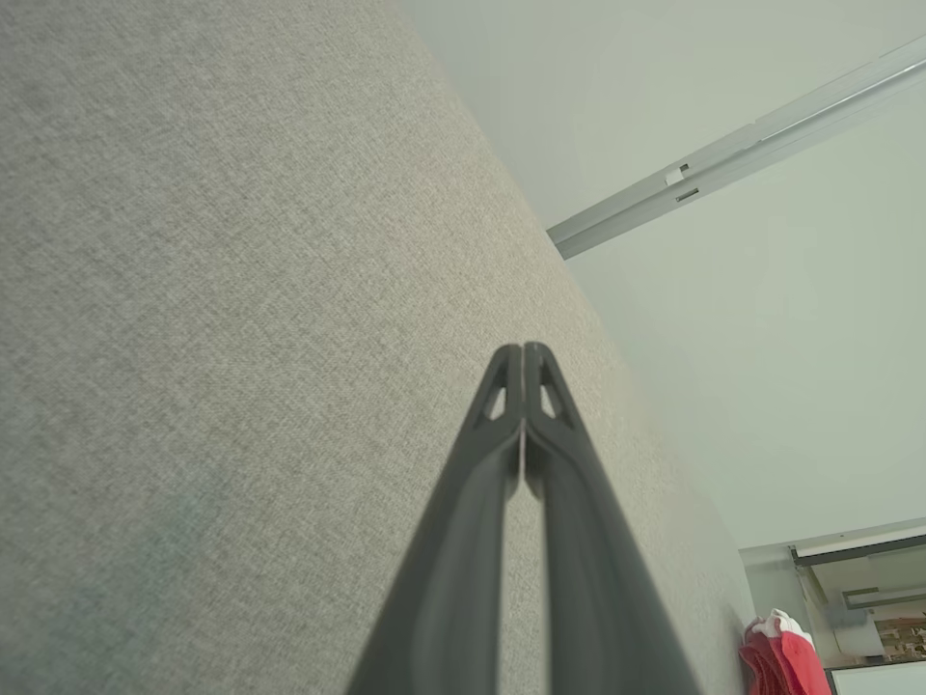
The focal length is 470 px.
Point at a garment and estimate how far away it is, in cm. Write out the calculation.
Pixel: (783, 660)
Edge pixels: (747, 665), (814, 649)
Size in the image = sqrt((814 - 747)^2 + (665 - 649)^2) = 69 px
Real size: about 6.7 cm
Distance = focal length * real size / size in the image = 470 * 6.7 / 69 = 45.6 cm
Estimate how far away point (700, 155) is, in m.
0.675
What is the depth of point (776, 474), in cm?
104.6
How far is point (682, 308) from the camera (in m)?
0.848
